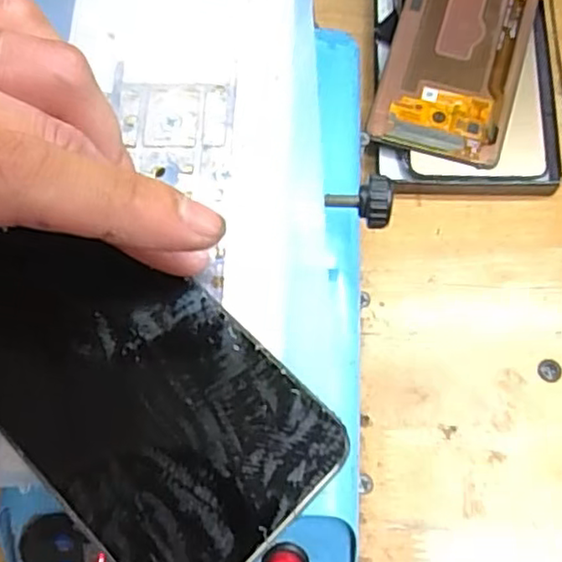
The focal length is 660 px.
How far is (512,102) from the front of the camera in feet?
1.16

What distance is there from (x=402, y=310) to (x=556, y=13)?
19.8cm

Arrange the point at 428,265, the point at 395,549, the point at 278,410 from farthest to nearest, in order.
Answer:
the point at 428,265, the point at 395,549, the point at 278,410

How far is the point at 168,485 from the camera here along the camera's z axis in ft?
0.58

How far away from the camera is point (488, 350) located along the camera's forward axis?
1.063 feet

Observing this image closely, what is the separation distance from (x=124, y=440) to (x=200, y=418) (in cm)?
2.2

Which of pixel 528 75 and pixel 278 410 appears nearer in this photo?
pixel 278 410

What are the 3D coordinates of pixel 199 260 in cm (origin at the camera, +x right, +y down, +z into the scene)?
(-2.4, -0.6, 19.6)

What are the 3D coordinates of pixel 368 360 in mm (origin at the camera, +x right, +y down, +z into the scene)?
(45, 40, 330)

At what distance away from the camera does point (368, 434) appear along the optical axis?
1.041ft

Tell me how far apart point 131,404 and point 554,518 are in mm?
213

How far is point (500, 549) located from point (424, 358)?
9.4 centimetres

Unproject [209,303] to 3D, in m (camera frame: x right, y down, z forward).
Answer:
(-0.021, 0.007, 0.196)

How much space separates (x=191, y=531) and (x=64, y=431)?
46 millimetres

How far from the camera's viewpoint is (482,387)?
319 mm

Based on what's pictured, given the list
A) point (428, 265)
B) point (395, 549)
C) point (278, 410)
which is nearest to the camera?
point (278, 410)

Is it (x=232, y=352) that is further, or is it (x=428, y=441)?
(x=428, y=441)

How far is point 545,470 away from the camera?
0.995ft

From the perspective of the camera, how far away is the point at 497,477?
0.30 meters

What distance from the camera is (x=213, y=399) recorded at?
18.6 cm

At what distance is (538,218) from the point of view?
0.34 m

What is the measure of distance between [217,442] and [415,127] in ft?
0.75

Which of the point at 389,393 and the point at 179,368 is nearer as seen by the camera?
the point at 179,368
